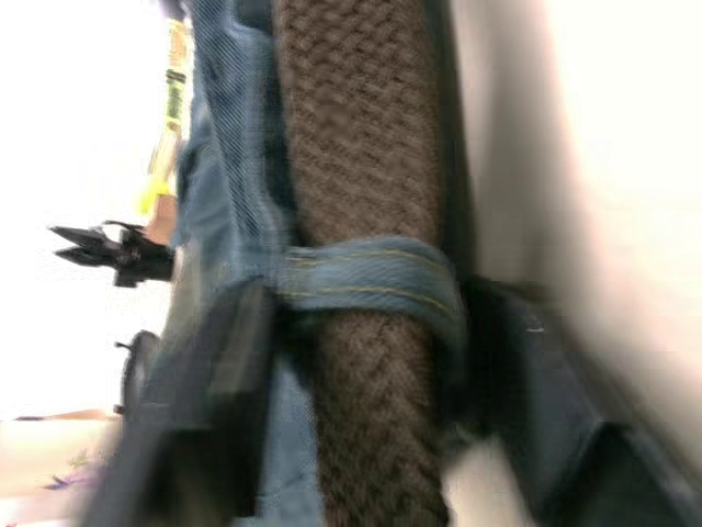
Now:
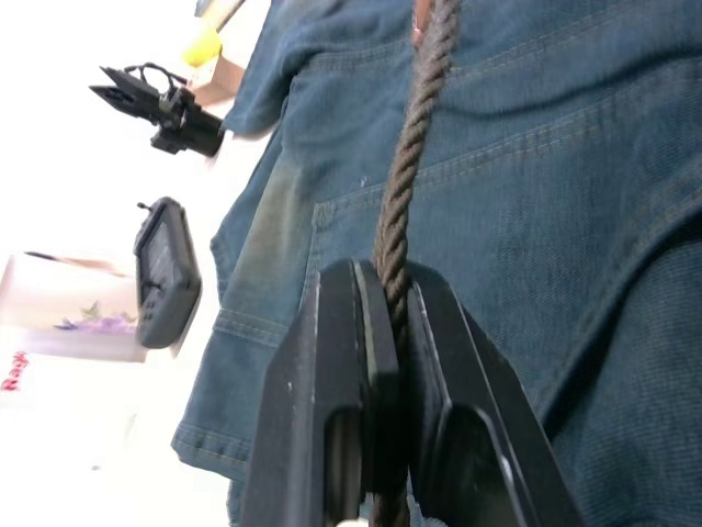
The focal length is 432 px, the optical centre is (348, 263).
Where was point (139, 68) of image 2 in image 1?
[99, 227]
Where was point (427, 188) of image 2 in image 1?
hidden
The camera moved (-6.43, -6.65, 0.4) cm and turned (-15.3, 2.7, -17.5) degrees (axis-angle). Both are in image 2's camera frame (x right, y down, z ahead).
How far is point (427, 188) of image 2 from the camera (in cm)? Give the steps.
In image 1: hidden, so can't triangulate
Estimated depth: about 19.9 cm
